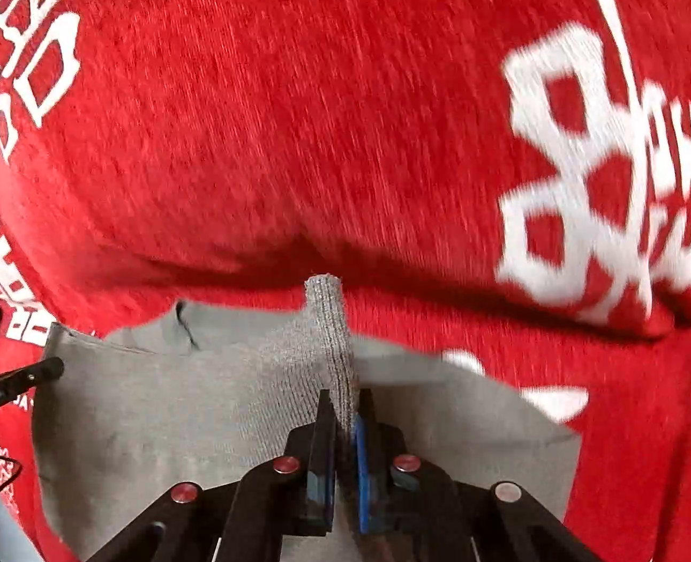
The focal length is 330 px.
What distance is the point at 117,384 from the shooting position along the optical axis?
7.52 inches

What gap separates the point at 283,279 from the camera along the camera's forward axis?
0.239 m

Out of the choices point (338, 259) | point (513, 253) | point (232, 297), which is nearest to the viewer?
point (513, 253)

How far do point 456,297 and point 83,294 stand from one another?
0.435 m

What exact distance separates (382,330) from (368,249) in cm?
8.5

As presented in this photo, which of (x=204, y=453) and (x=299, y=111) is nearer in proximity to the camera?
(x=299, y=111)

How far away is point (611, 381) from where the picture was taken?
0.173 meters

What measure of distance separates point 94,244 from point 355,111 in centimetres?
24.0

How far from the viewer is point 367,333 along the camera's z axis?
0.234 m

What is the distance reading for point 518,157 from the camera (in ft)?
0.382

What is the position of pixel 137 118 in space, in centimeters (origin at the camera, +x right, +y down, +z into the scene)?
(-11.3, -9.3, 13.9)

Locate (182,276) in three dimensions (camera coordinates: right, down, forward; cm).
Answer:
(-13.6, -0.6, 25.4)

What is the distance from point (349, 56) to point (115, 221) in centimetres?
19.4

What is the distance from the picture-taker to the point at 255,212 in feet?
0.554

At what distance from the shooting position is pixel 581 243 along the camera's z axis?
0.409ft

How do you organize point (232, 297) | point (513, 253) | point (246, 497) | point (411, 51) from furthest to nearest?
point (232, 297) > point (513, 253) > point (411, 51) > point (246, 497)

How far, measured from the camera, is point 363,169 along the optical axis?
13.8cm

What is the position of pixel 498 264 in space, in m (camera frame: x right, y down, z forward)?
(0.076, -0.010, 0.152)

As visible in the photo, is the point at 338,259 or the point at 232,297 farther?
the point at 232,297

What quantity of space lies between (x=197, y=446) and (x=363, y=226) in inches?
6.04

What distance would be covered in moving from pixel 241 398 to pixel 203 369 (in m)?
0.036

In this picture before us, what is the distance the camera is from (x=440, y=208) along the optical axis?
0.466 ft
